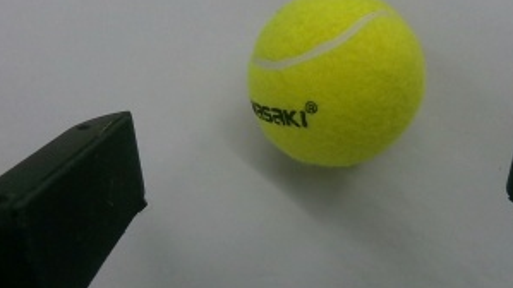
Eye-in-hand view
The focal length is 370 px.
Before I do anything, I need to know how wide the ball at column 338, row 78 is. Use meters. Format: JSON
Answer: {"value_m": 0.061}
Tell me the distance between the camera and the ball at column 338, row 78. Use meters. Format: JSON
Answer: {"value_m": 0.113}
